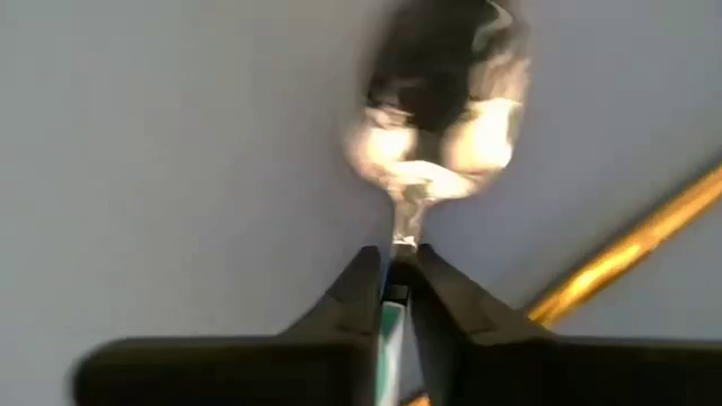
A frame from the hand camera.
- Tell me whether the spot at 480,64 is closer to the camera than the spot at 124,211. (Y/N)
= Y
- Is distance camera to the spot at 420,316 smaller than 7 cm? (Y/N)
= N
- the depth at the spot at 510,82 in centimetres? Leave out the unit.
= 9.6
